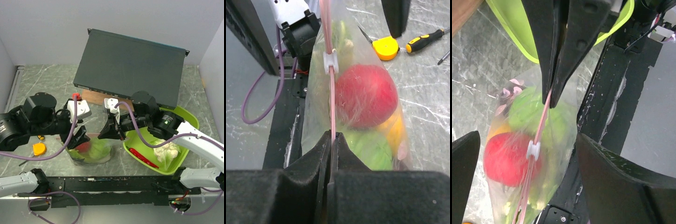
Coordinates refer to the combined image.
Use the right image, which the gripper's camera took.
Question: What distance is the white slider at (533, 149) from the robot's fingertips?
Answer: roughly 2.2 cm

